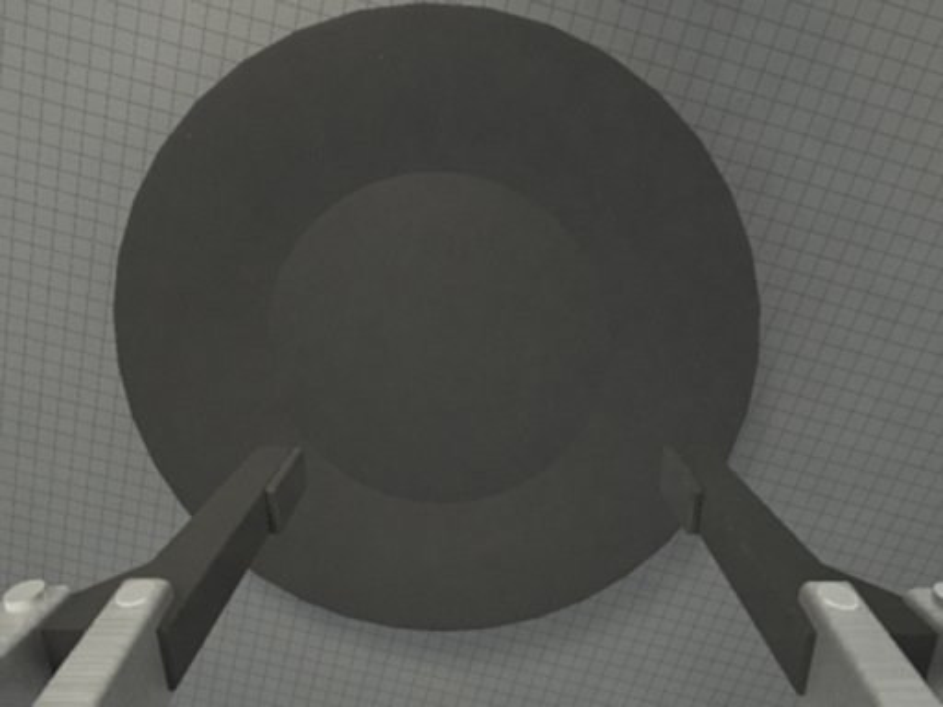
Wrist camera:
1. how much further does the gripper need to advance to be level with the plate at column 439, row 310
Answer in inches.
Approx. 4.7 inches.
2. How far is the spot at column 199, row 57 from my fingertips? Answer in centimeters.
My estimate: 19.7 centimeters.
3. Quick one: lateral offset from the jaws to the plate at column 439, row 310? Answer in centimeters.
Approximately 1.8 centimeters left.
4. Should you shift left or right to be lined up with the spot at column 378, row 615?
My answer: left.
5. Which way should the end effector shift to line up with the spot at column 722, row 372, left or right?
Right for the spot at column 722, row 372.
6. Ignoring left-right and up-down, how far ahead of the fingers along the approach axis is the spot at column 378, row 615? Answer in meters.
Looks like 0.097 meters.
